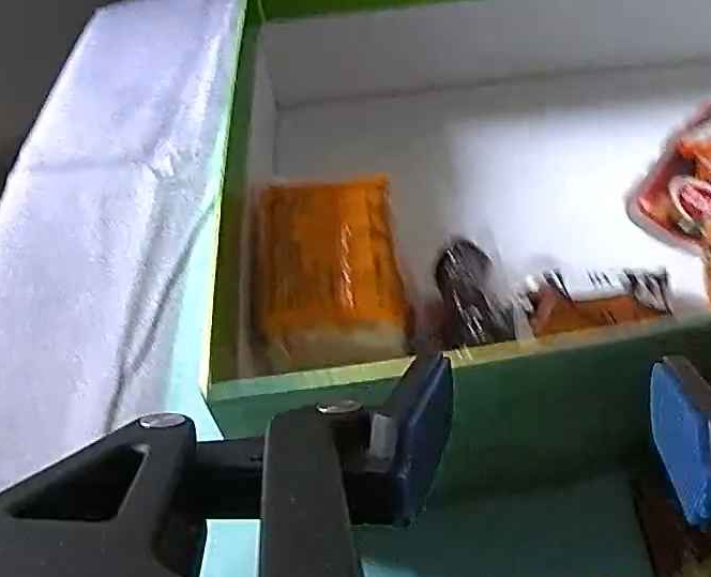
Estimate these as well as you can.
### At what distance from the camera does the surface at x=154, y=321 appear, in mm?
About 280 mm

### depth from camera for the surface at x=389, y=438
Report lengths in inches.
About 4.2 in

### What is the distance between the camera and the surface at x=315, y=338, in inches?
About 8.6 in

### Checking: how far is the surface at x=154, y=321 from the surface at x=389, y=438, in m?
About 0.190 m

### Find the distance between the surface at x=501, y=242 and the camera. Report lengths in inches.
About 11.1 in

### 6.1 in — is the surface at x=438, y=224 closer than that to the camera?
No

